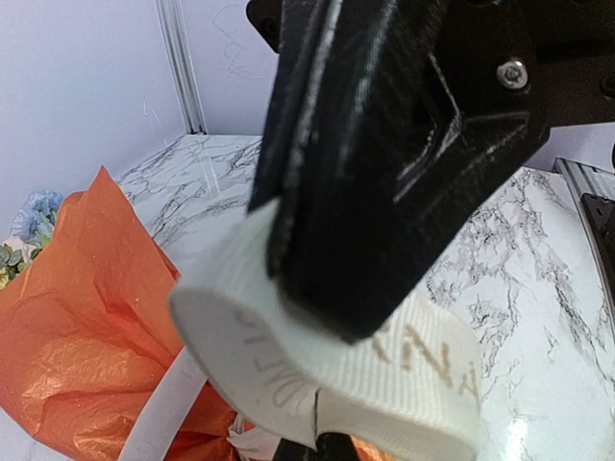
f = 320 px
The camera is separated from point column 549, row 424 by 14.7 cm.
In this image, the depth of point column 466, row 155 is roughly 5.3 cm.
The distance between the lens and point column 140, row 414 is 14.2 cm.
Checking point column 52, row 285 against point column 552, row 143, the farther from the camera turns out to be point column 552, row 143.
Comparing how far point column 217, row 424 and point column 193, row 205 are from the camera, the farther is point column 193, row 205.
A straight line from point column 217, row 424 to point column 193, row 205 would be 30.3 cm long.
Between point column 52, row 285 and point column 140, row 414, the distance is 16.2 cm.
